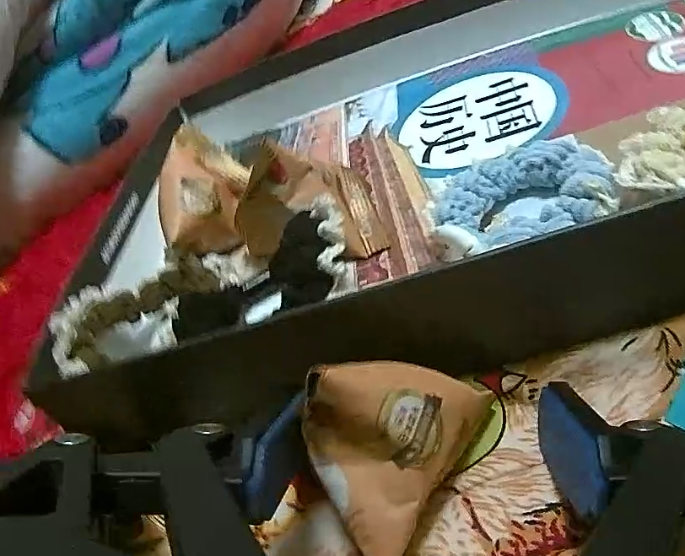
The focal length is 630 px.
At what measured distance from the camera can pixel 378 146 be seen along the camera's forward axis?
0.944ft

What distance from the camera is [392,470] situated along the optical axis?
5.03 inches

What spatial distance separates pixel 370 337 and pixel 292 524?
55mm

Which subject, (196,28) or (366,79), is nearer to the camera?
(366,79)

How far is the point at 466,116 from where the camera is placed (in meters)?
0.274

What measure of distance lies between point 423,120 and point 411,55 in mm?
63

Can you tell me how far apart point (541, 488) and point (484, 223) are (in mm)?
97

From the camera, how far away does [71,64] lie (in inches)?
16.47

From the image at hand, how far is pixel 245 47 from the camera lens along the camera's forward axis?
0.451m

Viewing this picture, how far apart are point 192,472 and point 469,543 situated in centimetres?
7.8

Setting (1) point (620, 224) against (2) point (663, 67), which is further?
(2) point (663, 67)

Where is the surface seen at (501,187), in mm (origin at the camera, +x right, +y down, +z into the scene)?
(55, -31, 213)

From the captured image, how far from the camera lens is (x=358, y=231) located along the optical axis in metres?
0.241

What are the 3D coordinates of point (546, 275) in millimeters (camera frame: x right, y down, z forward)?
(50, 0, 150)

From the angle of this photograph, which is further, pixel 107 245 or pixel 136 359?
pixel 107 245

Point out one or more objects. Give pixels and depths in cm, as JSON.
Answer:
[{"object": "box", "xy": [515, 289], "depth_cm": 15.5}]

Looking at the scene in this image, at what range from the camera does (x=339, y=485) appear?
0.128 m

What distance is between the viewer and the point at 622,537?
0.062 m
